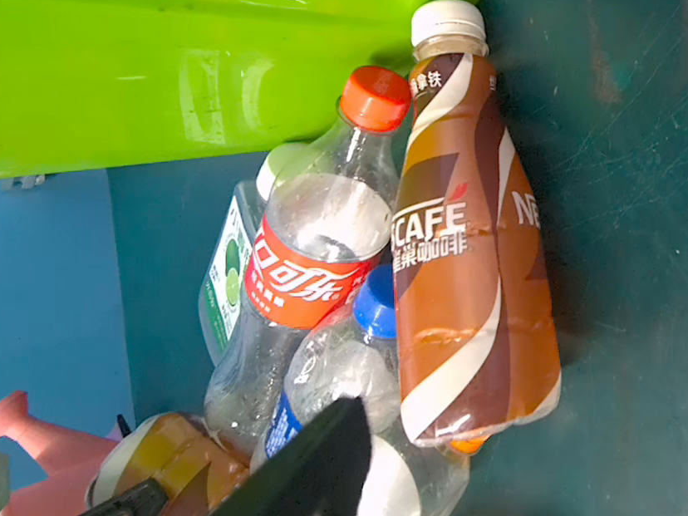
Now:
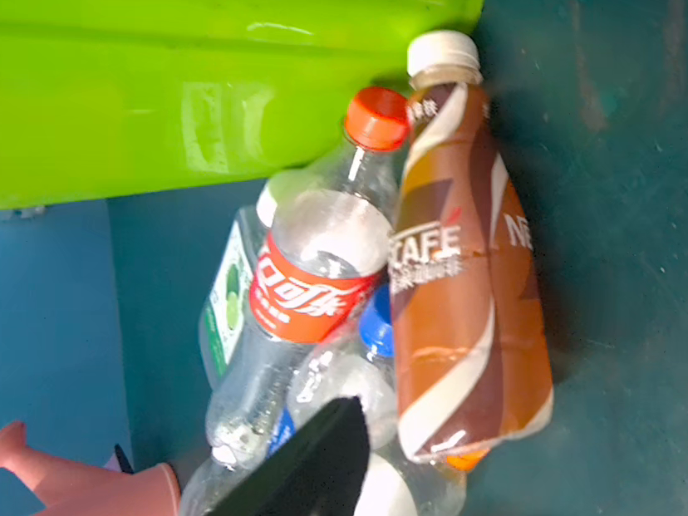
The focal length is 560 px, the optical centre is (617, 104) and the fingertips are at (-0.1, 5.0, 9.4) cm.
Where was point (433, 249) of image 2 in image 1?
[437, 226]
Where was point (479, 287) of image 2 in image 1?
[485, 266]
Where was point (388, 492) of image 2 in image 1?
[389, 475]
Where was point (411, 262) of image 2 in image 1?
[415, 239]
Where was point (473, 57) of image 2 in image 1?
[479, 27]
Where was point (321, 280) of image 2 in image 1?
[318, 264]
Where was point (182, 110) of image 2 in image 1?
[179, 78]
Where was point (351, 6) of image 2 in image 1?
out of view
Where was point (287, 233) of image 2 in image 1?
[282, 216]
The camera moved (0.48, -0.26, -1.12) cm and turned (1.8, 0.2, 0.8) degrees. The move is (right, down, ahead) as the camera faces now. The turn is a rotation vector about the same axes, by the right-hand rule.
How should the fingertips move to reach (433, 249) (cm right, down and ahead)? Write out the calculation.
Match in image 1: (437, 226)
Lens distortion: small
Corrected for the turn = (437, 226) rotated by (-1.8, -0.2, -0.8) degrees = (435, 247)
Disparity in x = 435 - 433 = 2 px, too small to triangulate
Depth ≈ 21.5 cm
Right of the camera ≈ -7.1 cm
Down from the camera ≈ 5.2 cm
Offset = (right, down, depth) - fingertips = (-7.1, 5.2, 21.5) - (-0.1, 5.0, 9.4) = (-7.0, 0.2, 12.1) cm
Would the fingertips close on that exact spot? no
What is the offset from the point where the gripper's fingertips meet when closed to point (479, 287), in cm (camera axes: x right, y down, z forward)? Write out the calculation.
Match in image 1: (485, 266)
Lens distortion: small
Corrected for the turn = (485, 266) rotated by (-1.8, -0.2, -0.8) degrees = (484, 287)
Disparity in x = 484 - 479 = 5 px, too small to triangulate
Depth ≈ 21.2 cm
Right of the camera ≈ -5.2 cm
Down from the camera ≈ 6.5 cm
Offset = (right, down, depth) - fingertips = (-5.2, 6.5, 21.2) - (-0.1, 5.0, 9.4) = (-5.1, 1.5, 11.8) cm
Would the fingertips close on that exact spot? no
